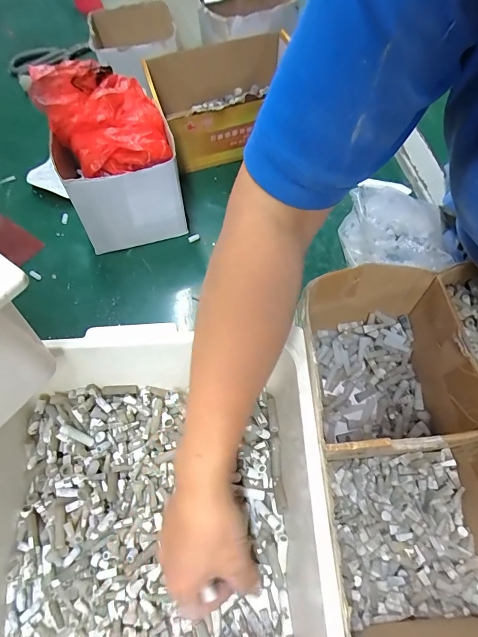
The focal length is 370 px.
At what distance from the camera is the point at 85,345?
304 mm

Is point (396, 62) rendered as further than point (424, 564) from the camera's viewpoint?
No

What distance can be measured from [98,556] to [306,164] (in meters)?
0.34

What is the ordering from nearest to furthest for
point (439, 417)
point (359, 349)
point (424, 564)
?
point (424, 564) → point (439, 417) → point (359, 349)

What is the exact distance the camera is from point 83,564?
30.7 cm

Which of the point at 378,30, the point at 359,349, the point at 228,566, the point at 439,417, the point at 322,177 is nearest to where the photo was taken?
the point at 378,30

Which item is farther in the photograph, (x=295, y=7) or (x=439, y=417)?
(x=295, y=7)

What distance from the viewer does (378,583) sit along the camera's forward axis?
296mm

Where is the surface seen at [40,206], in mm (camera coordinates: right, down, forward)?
(-296, -168, 550)

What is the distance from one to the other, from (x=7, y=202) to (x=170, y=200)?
29.4 cm

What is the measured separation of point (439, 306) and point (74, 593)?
388 mm

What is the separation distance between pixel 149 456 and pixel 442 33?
1.195 feet

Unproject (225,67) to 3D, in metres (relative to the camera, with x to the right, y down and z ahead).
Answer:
(-0.024, -0.447, 0.657)

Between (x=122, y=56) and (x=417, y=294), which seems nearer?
(x=417, y=294)

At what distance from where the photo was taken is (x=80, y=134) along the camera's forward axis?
0.42 m

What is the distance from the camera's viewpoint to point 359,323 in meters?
0.39

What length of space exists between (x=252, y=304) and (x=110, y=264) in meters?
0.30

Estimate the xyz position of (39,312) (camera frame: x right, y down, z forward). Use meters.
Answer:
(-0.246, -0.008, 0.455)

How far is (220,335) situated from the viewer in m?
0.26

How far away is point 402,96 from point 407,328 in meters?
0.24

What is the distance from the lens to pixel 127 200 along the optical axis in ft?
1.39

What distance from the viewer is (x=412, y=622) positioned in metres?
0.28

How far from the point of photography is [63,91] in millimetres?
412
